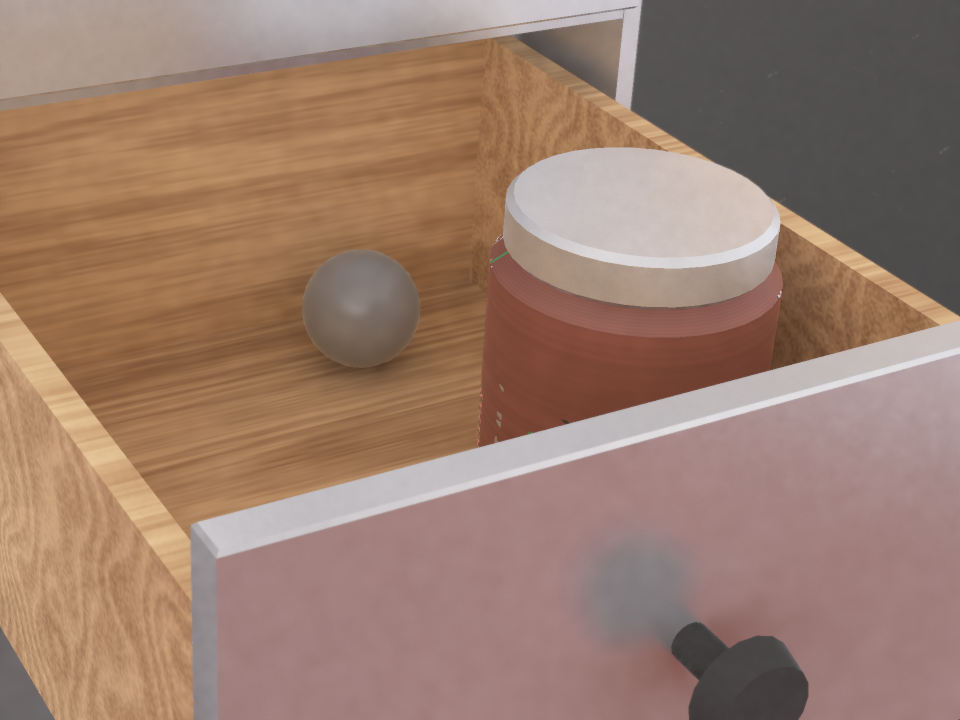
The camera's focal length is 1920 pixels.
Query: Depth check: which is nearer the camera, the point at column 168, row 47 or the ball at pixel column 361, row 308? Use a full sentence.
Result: For the point at column 168, row 47 versus the ball at pixel column 361, row 308, closer to the camera is the point at column 168, row 47.
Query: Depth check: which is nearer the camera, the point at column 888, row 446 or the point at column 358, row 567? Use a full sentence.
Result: For the point at column 888, row 446 versus the point at column 358, row 567, closer to the camera is the point at column 358, row 567.
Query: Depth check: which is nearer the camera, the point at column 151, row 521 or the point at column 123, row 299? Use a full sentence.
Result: For the point at column 151, row 521 versus the point at column 123, row 299, closer to the camera is the point at column 151, row 521.
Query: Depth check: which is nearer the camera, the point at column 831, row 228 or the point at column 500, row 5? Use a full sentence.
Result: For the point at column 831, row 228 versus the point at column 500, row 5, closer to the camera is the point at column 500, row 5.
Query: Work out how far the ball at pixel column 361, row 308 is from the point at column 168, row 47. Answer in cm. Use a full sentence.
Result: From the ball at pixel column 361, row 308 to the point at column 168, row 47 it is 13.2 centimeters.
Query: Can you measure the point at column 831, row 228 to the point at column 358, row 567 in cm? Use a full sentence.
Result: Going straight from the point at column 831, row 228 to the point at column 358, row 567 covers 77.5 centimeters.
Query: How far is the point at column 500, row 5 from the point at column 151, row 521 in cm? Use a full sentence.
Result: The distance of the point at column 500, row 5 from the point at column 151, row 521 is about 23.6 centimeters.
